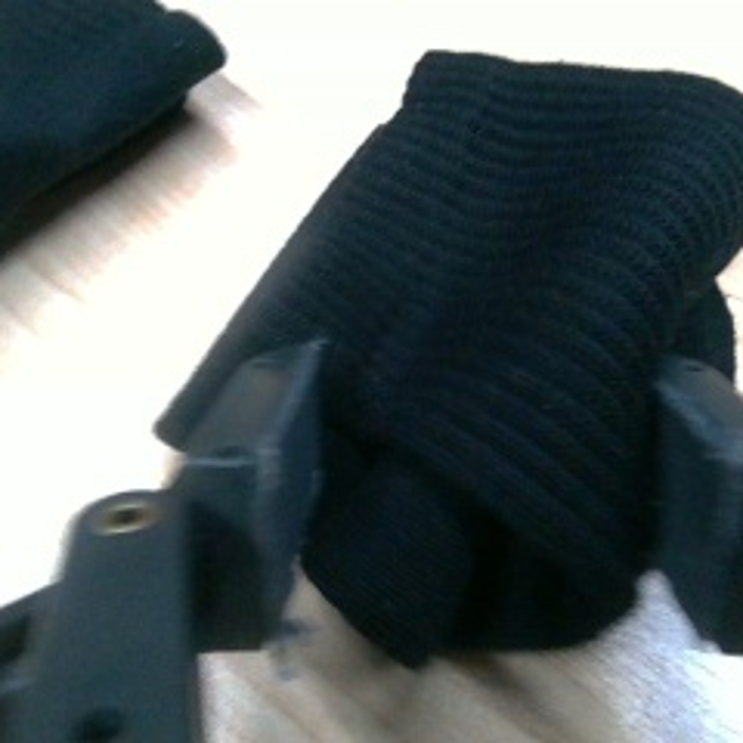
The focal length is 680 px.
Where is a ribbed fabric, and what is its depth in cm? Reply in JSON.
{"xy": [524, 230], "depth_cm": 8.8}
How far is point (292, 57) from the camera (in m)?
0.16
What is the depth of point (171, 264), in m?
0.13
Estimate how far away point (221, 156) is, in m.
0.15
